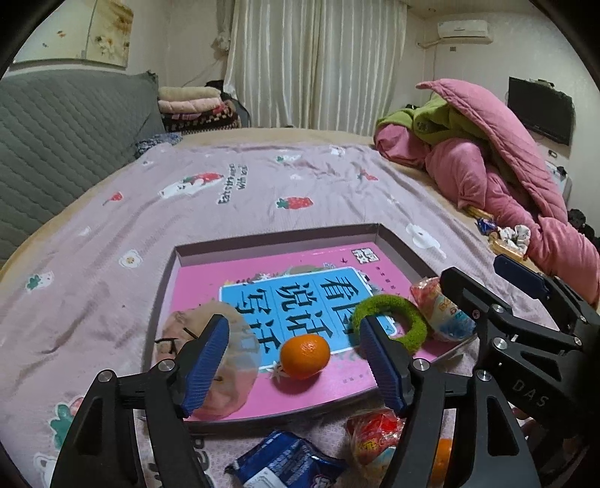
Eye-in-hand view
Distance from the point at (172, 436) to the pink book at (210, 282)? Answer: ~24 centimeters
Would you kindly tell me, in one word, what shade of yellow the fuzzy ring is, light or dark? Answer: Green
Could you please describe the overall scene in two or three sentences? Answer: A bedroom is seen from behind black gripper jaws, with a bed covered by a pale, strawberry-patterned sheet. On the bed is a shallow box with a pink and blue printed base, holding an orange fruit, a fuzzy green ring and other small items, with more packets nearby. Behind it are pale curtains, a pile of pink and green bedding, and a wall-mounted screen.
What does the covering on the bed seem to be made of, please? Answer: Soft printed fabric
Does the pink book at (210, 282) appear deeper in the image than the point at (443, 312)? (yes/no) Answer: Yes
Give the depth of the shallow dark box at (398, 244) relative to the camera. Answer: ~30 centimeters
